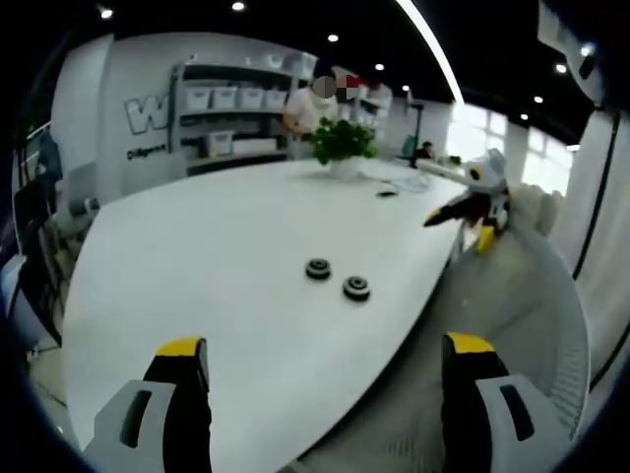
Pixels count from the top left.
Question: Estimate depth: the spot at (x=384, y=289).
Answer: About 33.2 centimetres.

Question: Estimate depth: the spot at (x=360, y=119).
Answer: About 346.2 centimetres.

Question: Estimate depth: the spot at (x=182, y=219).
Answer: About 50.2 centimetres.

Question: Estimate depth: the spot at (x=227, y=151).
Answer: About 214.5 centimetres.

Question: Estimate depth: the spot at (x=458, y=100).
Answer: About 320.8 centimetres.

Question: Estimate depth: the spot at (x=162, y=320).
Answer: About 22.0 centimetres.

